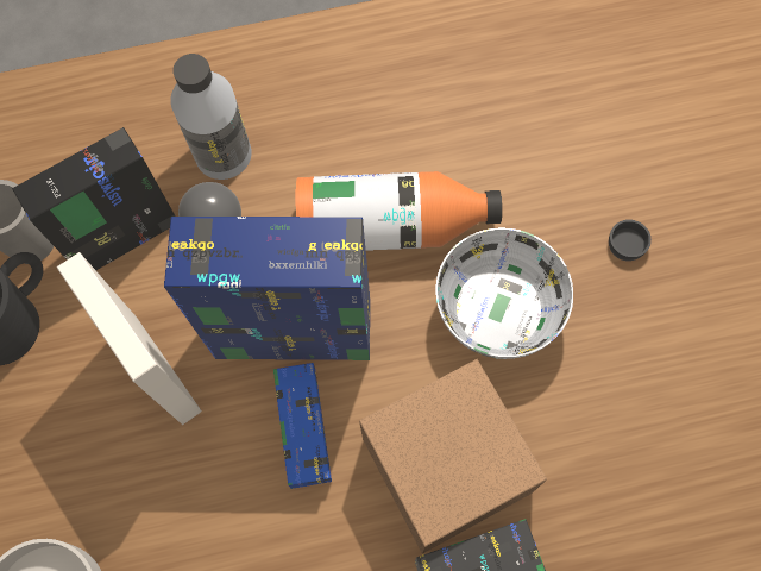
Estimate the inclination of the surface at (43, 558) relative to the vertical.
Around 90°
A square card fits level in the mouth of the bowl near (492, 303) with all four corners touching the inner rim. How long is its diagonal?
Around 114 millimeters
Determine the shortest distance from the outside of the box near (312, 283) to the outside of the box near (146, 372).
Around 36 millimeters
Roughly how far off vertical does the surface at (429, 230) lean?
Around 33°
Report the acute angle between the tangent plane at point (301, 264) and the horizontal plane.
Around 0°
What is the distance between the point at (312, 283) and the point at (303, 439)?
Around 184 millimeters
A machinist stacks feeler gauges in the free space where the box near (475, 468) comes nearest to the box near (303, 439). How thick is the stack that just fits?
Around 32 millimeters
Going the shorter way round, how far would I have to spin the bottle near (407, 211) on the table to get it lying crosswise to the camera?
Around 2°
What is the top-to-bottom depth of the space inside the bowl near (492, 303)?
Around 46 millimeters
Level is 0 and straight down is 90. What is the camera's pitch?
Around 70°
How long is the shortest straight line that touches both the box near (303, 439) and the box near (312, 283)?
Around 8 millimeters
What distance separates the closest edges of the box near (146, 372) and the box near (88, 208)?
Around 61 millimeters
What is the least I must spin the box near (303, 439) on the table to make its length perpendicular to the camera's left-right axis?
Around 7°
